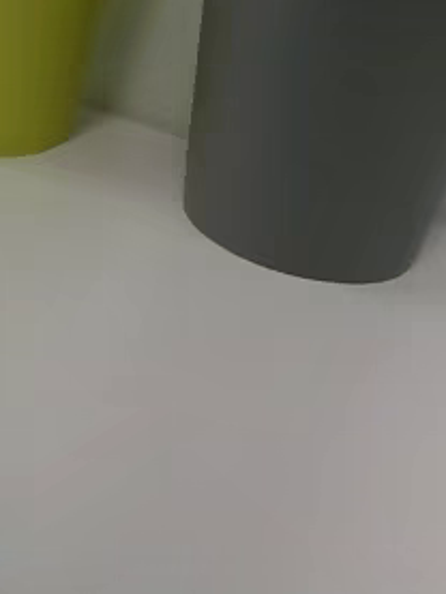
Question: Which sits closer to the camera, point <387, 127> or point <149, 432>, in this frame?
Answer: point <149, 432>

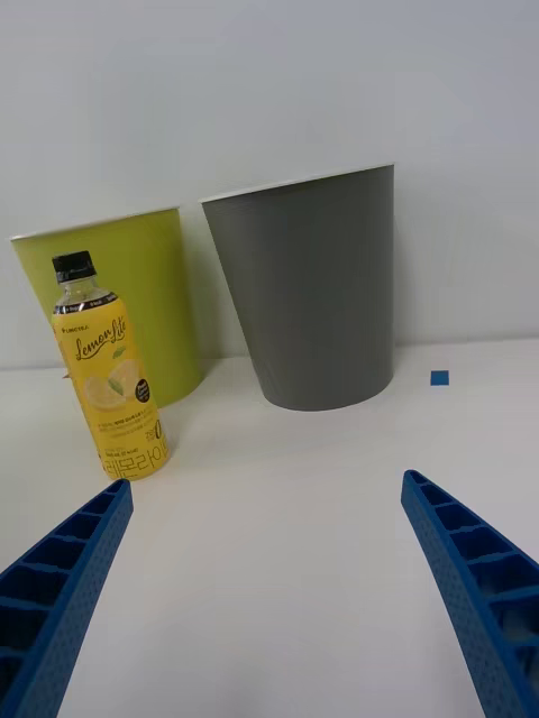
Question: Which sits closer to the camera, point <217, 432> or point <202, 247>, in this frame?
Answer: point <217, 432>

